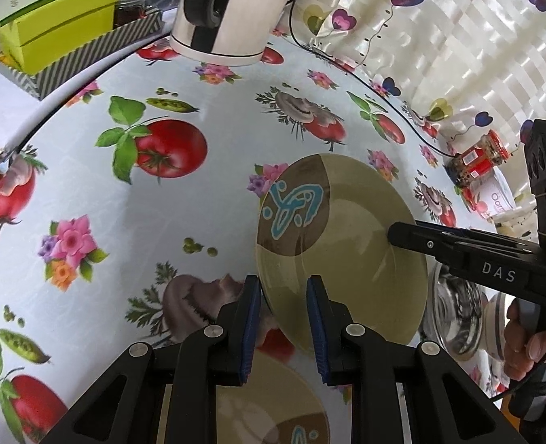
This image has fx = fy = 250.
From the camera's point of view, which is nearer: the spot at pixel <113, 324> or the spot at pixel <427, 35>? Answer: The spot at pixel <113, 324>.
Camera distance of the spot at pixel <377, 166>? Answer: 29.6 cm.
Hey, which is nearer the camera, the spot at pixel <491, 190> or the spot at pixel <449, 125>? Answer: The spot at pixel <491, 190>.
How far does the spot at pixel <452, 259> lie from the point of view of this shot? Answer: 11.7 cm.
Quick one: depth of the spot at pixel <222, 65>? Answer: 27.2 cm.
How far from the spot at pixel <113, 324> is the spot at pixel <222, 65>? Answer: 30.8 cm.
